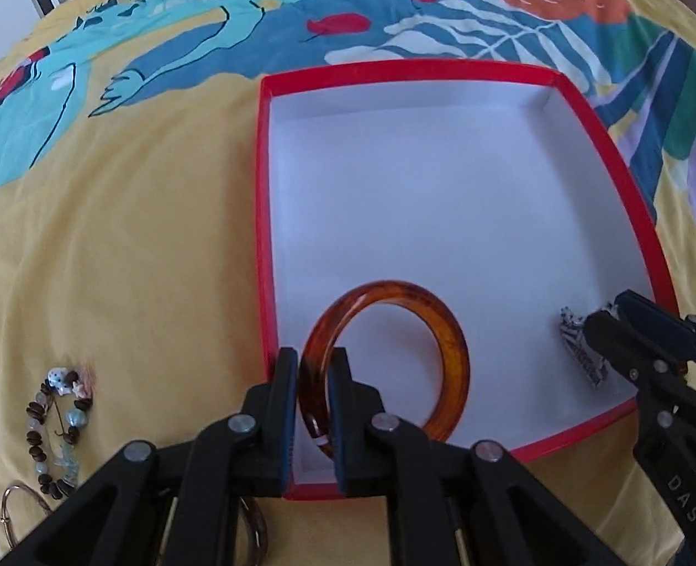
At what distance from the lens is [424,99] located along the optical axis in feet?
0.627

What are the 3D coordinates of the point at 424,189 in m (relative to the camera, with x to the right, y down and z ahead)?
(0.043, -0.051, 0.180)

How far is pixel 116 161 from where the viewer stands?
0.188m

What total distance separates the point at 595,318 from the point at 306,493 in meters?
0.140

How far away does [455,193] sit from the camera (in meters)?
0.180

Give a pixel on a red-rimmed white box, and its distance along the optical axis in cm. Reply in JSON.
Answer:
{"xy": [264, 239], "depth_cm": 13.3}

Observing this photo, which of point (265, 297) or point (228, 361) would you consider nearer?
point (265, 297)

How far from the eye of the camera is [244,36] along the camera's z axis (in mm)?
248

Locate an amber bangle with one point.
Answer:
(448, 344)

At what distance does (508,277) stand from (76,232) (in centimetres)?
26.1

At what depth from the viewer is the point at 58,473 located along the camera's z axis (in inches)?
4.49

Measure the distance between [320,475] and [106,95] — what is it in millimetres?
354

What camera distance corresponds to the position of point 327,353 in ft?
0.366

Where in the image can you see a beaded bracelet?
(58, 438)

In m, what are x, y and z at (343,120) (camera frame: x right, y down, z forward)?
(-0.001, -0.101, 0.195)

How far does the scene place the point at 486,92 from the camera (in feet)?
0.616

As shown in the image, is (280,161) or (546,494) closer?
(546,494)

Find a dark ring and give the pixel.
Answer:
[256, 544]

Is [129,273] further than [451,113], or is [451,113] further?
[451,113]

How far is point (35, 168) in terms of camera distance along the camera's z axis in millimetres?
193

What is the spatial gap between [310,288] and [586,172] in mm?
192
